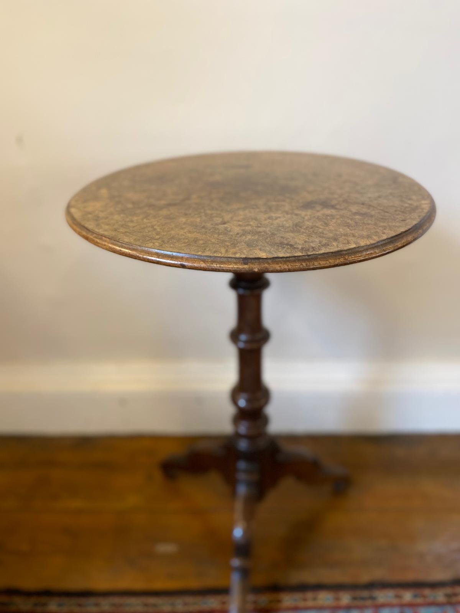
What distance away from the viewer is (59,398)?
1.50 meters

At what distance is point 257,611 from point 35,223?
1068mm

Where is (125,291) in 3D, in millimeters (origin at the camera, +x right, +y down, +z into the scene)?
(-291, -41, 1384)

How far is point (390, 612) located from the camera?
3.45ft

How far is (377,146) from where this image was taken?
1186 mm

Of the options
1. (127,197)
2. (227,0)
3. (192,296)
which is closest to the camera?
(127,197)

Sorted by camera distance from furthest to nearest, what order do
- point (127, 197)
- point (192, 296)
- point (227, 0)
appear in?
point (192, 296)
point (227, 0)
point (127, 197)

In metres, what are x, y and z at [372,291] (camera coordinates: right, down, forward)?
(0.39, -0.04, 1.36)

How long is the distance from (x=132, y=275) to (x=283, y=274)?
16.2 inches

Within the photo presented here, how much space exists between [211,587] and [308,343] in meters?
0.67

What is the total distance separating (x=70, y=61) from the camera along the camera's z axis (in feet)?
3.67

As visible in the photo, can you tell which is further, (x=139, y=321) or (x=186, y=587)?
(x=139, y=321)

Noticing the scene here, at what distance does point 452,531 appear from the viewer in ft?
4.00

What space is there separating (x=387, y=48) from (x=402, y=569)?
1.17 meters

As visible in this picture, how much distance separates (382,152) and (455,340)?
1.95ft

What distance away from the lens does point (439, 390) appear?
4.78 ft

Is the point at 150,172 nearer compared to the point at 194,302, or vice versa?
the point at 150,172

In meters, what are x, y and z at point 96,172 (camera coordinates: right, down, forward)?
(-0.33, -0.33, 1.22)

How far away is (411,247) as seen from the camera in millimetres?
1292

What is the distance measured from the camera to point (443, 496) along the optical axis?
1.31m

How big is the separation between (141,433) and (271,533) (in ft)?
1.71

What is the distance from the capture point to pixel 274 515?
1.28 m

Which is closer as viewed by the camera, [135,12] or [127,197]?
[127,197]
